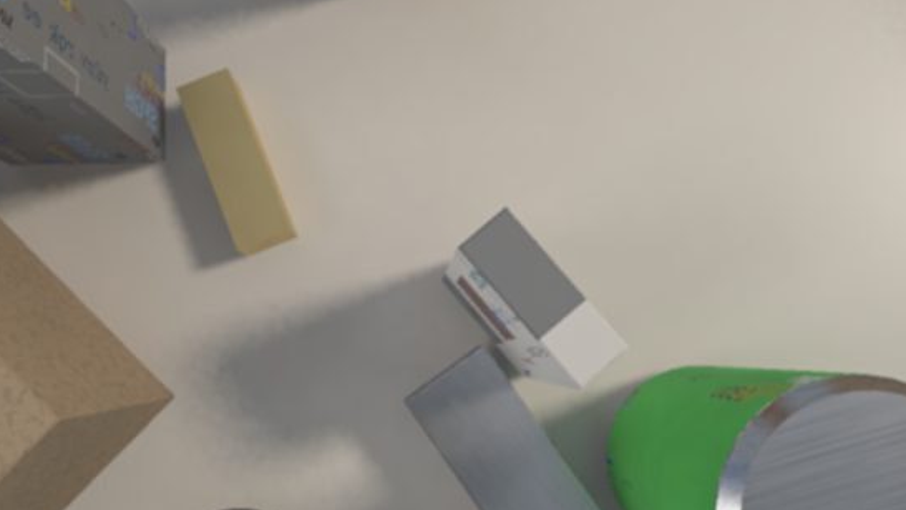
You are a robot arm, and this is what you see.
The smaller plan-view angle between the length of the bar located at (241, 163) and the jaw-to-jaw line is 68 deg.
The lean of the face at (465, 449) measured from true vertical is 90 deg.
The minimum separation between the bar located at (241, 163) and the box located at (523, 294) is 63 mm.
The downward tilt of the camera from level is 82 deg.
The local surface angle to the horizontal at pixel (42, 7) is 90 deg.
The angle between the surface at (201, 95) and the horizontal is 0 deg.
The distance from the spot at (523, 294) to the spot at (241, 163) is 138 mm.
